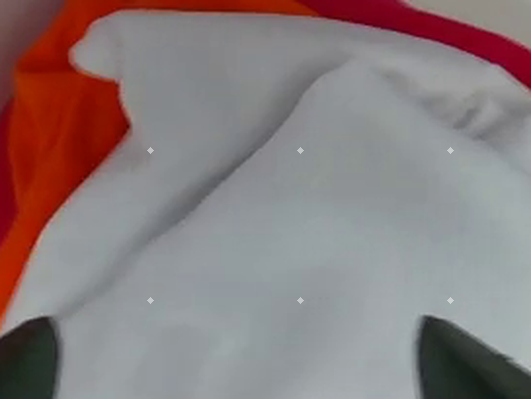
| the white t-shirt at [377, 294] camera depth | 24.6 cm |
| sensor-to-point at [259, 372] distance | 25.1 cm |
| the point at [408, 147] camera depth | 24.3 cm |
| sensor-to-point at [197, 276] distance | 24.9 cm |
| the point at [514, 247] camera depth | 24.4 cm |
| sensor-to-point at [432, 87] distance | 24.9 cm |
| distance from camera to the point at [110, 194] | 25.2 cm |
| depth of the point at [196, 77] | 24.3 cm |
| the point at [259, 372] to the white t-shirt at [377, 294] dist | 4.7 cm |
